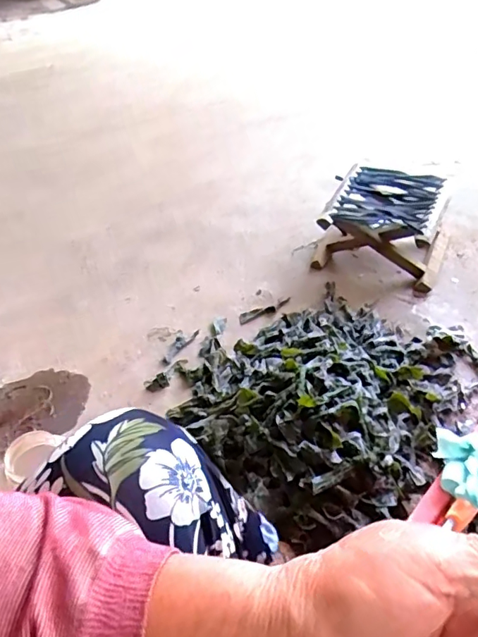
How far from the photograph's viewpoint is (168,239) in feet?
3.974

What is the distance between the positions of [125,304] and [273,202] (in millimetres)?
518

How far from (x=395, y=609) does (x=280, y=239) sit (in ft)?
3.553

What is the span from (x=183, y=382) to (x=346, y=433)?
31.9 cm

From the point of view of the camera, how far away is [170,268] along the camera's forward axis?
1074 millimetres

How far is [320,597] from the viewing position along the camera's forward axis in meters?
0.175

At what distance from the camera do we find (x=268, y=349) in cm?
87.2

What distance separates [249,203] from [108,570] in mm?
1206

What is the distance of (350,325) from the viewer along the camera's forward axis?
92.4cm

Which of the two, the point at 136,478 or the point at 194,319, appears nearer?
the point at 136,478

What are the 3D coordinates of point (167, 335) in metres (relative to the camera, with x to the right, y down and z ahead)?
(-0.142, 0.034, 0.968)

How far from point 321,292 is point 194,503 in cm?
78.7

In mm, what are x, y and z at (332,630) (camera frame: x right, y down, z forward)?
(33, 110, 171)

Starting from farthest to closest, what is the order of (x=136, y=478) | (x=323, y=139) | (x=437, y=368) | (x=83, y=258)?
1. (x=323, y=139)
2. (x=83, y=258)
3. (x=437, y=368)
4. (x=136, y=478)

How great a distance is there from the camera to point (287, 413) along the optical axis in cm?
67.7

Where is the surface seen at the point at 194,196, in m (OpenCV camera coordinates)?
(-0.123, -0.341, 1.360)

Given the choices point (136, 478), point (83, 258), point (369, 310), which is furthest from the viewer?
point (83, 258)

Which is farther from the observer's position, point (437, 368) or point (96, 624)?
point (437, 368)

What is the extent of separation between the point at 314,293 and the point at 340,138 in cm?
86.9

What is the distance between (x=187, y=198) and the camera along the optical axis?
4.442ft

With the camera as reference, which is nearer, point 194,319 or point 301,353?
point 301,353

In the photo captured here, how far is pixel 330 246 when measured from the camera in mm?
1109

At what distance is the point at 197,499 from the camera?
0.952 feet
